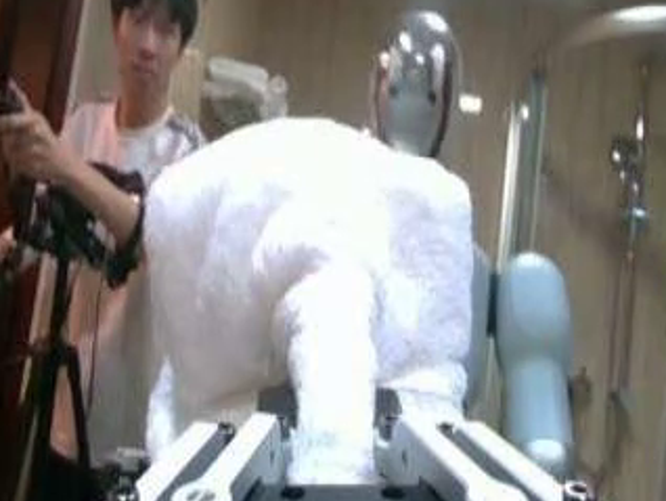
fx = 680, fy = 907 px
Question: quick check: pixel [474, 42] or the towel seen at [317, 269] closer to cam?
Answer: The towel seen at [317, 269].

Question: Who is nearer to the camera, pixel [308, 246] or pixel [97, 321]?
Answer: Pixel [308, 246].

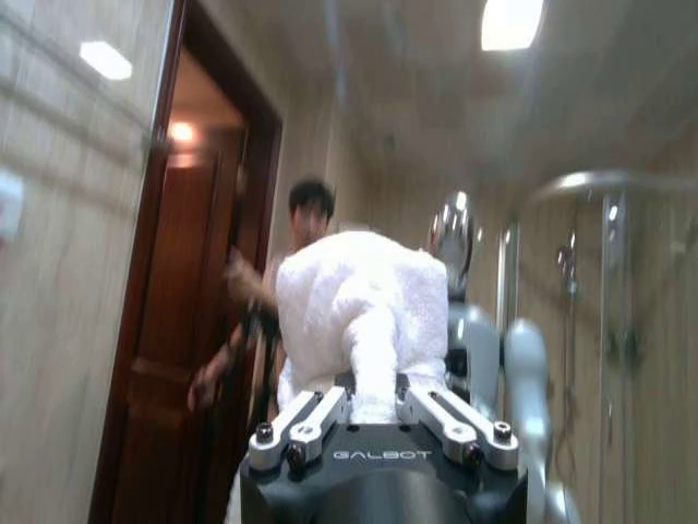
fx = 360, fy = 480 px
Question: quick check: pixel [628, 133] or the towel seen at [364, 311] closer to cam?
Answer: The towel seen at [364, 311].

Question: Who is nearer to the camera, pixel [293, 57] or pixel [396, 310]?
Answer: Pixel [396, 310].

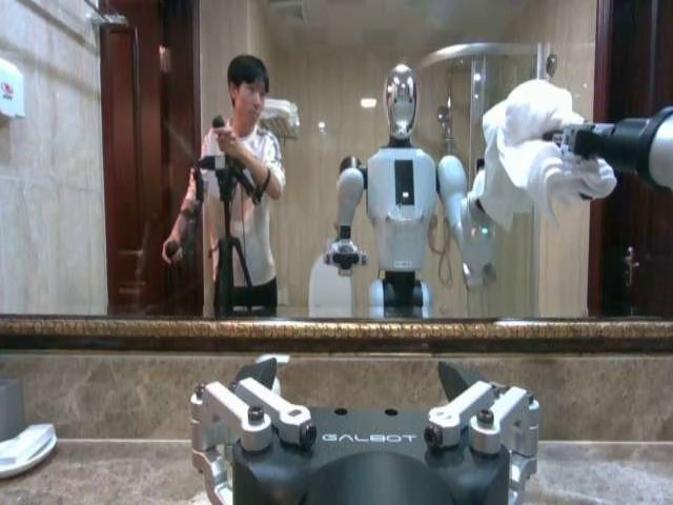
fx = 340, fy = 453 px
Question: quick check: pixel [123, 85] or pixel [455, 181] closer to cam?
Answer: Pixel [455, 181].

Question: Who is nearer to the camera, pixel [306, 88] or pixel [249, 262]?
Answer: Pixel [249, 262].

